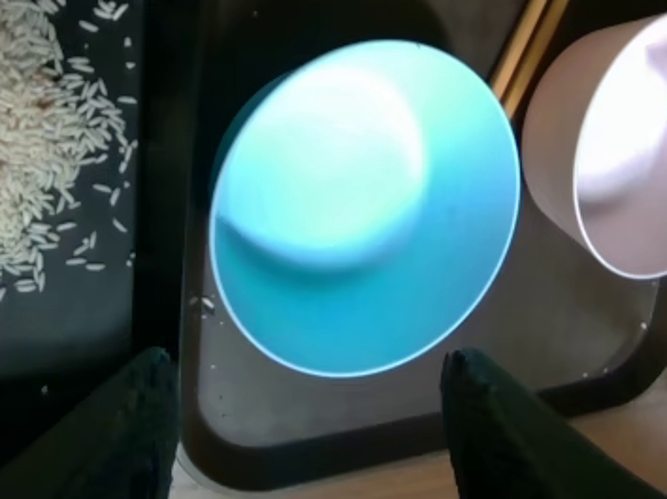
Tool tip moves 0.3 m along its heading. Still short of the blue bowl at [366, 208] afterwards?
(a) No
(b) Yes

(a) No

Should the TCP slide left or right to align with the blue bowl?
(a) right
(b) left

(a) right

